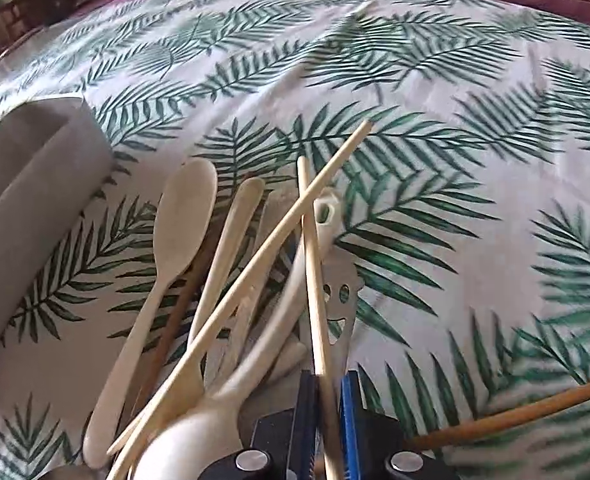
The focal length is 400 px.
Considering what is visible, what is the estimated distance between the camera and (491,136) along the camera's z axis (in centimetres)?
21.4

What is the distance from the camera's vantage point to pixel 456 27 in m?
0.323

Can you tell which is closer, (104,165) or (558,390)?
(558,390)

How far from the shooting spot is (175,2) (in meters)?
0.516

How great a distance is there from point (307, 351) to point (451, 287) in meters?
0.067

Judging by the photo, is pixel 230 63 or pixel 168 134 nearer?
pixel 168 134

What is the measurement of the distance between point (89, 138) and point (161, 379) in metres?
0.159

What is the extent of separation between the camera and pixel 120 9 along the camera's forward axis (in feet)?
1.910

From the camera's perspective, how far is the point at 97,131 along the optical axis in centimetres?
22.7

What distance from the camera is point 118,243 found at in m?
0.205

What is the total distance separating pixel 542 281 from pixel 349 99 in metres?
0.169

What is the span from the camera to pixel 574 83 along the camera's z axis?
249 mm

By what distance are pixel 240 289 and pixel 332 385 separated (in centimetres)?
5.3

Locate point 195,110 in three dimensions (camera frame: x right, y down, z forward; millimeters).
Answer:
(-75, -97, 277)

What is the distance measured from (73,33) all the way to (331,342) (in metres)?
0.733

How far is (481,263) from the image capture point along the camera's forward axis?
6.37 inches

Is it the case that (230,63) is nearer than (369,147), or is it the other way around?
(369,147)

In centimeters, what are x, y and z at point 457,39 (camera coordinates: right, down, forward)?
(14.0, -18.6, 30.2)

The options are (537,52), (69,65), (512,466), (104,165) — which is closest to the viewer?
(512,466)

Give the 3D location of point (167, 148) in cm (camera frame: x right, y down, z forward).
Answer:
(-8.5, -6.2, 25.0)

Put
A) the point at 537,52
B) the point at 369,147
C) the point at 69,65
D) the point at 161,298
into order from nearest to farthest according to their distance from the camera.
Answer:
the point at 161,298 → the point at 369,147 → the point at 537,52 → the point at 69,65

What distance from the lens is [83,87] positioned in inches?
14.51

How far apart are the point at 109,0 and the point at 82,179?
1.450 meters
